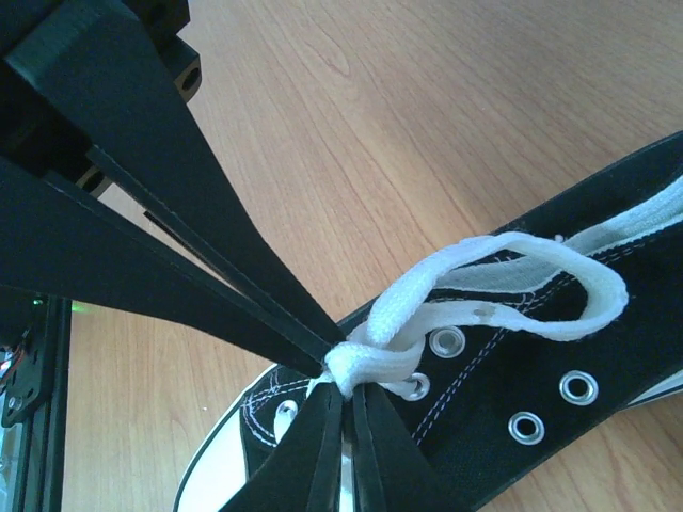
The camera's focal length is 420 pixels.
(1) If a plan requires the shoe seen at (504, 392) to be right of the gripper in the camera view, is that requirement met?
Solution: yes
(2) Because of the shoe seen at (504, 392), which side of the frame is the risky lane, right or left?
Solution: right
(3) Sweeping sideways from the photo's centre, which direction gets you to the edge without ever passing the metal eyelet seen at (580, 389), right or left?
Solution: left
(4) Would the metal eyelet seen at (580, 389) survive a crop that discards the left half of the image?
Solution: yes
